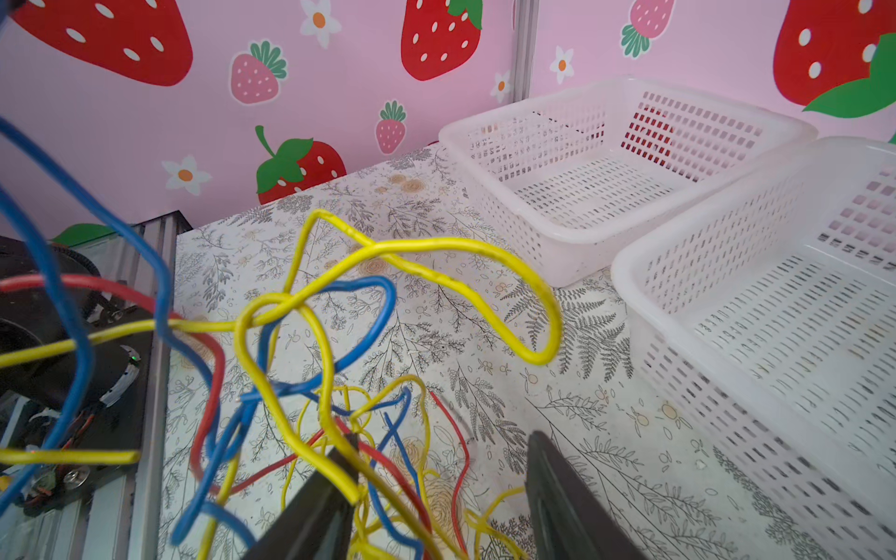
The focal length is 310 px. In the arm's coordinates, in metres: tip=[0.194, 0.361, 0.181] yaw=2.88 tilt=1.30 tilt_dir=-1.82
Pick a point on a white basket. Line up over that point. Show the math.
White basket: pixel (757, 286)
Where the gripper would land: (456, 555)
Error right in the picture ≈ 0.321 m
Error up in the picture ≈ 0.190 m
Picture right, in the arm's axes = (cos(yaw), sin(yaw)) = (cos(2.88), sin(2.88)) = (-0.966, 0.259)
Picture up, in the arm's axes = (-sin(yaw), cos(yaw)) = (-0.259, -0.966)
Move = error right · picture right + error up · picture up = 0.321 · (-0.966, 0.259) + 0.190 · (-0.259, -0.966) = (-0.359, -0.100) m
Target = tip + move = (0.194, 0.361) + (-0.359, -0.100) = (-0.165, 0.261) m
Length of the move = √((-0.359)² + (-0.100)²) = 0.373 m
Lined up before the move (within 0.02 m)? 0.373 ≥ 0.02, so no
